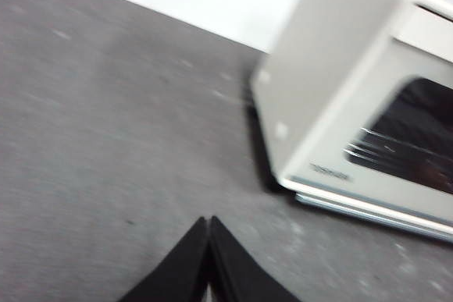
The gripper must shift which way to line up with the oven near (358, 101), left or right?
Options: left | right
right
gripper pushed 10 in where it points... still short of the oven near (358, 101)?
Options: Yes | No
No
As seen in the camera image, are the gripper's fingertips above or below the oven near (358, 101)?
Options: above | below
below
